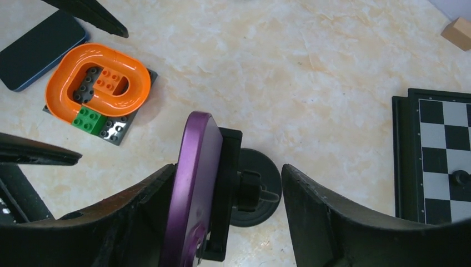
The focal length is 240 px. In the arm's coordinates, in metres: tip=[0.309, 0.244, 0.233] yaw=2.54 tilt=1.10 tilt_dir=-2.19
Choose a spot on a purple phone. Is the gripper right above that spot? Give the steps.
Purple phone: at (201, 142)
Going straight down, the gripper lands at: (229, 168)
Error right in the image ≈ -0.012 m
Error up in the image ≈ 0.004 m
Image right, in the arm's axes = (cos(yaw), sin(yaw)) = (cos(2.54), sin(2.54)) = (-0.824, 0.566)
Image up, in the arm's axes = (-sin(yaw), cos(yaw)) = (-0.566, -0.824)
Move = error right × image right + error up × image up = -0.012 × (-0.824, 0.566) + 0.004 × (-0.566, -0.824) = (0.008, -0.010) m
Goal = tip + move = (0.309, 0.244) + (0.008, -0.010) = (0.317, 0.234) m
Length of the move = √(0.008² + (-0.010)²) = 0.013 m
Lined up (within 0.02 m)? 0.013 < 0.02, so yes
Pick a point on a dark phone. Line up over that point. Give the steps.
Dark phone: at (35, 53)
Going straight down, the gripper lands at: (229, 168)
Error right in the image ≈ -0.302 m
Error up in the image ≈ 0.196 m
Image right, in the arm's axes = (cos(yaw), sin(yaw)) = (cos(2.54), sin(2.54)) = (-0.824, 0.566)
Image up, in the arm's axes = (-sin(yaw), cos(yaw)) = (-0.566, -0.824)
Move = error right × image right + error up × image up = -0.302 × (-0.824, 0.566) + 0.196 × (-0.566, -0.824) = (0.138, -0.332) m
Goal = tip + move = (0.309, 0.244) + (0.138, -0.332) = (0.447, -0.088) m
Length of the move = √(0.138² + (-0.332)²) = 0.360 m
Lined up before the move (within 0.02 m)? 0.360 ≥ 0.02, so no
